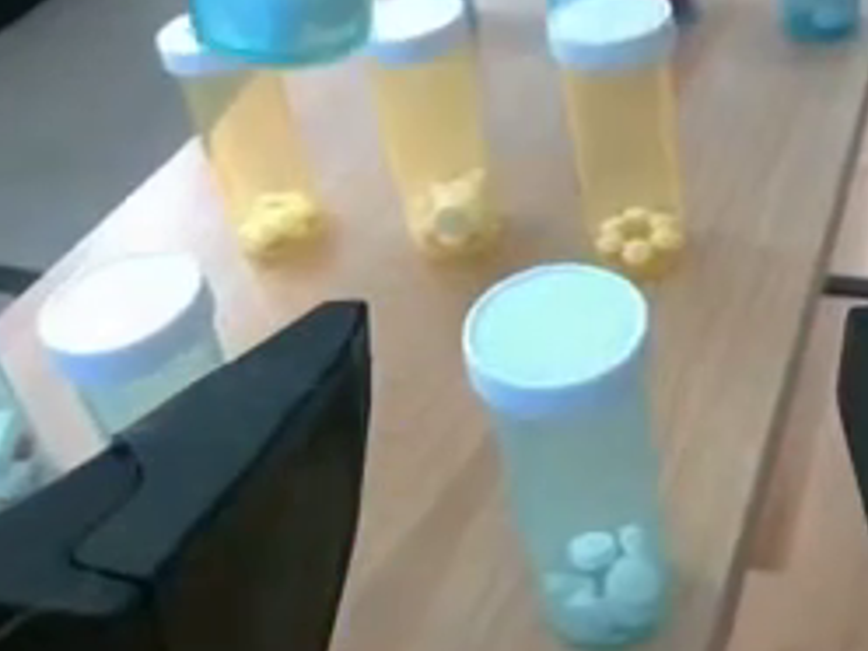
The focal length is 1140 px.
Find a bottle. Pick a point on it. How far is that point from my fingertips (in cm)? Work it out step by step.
Where the fingertips would meet: pixel (630, 362), depth ≈ 11.0 cm
Bottle: pixel (561, 323), depth ≈ 15.8 cm
Forward = object depth - fingertip depth = 15.8 - 11.0 = 4.8 cm
Right of the fingertips ≈ -0.5 cm
Down from the fingertips ≈ 0.3 cm
Straight-line distance = √(forward² + right² + down²) = √(4.8² + (-0.5)² + 0.3²) = 4.8 cm
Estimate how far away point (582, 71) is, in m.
0.23
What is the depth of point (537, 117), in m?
0.32
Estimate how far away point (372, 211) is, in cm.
29.4
